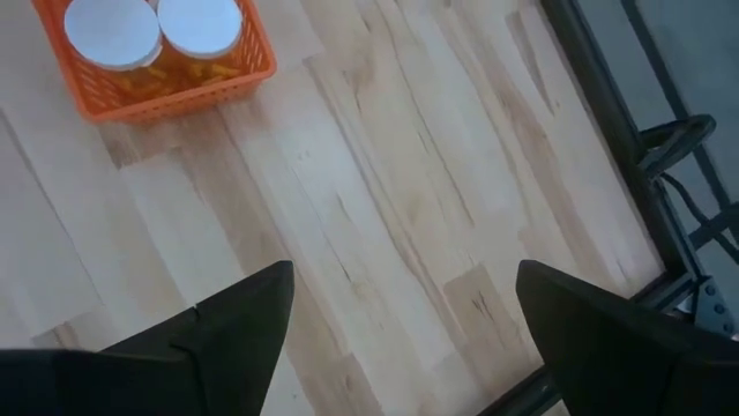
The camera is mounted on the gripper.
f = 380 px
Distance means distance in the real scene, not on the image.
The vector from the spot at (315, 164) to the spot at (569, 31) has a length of 28.1 cm.
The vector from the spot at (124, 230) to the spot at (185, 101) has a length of 9.9 cm.
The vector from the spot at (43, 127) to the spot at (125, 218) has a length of 7.9 cm.
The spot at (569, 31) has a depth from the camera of 36.0 cm.
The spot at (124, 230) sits 25.4 cm from the camera.
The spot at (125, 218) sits 25.5 cm from the camera.
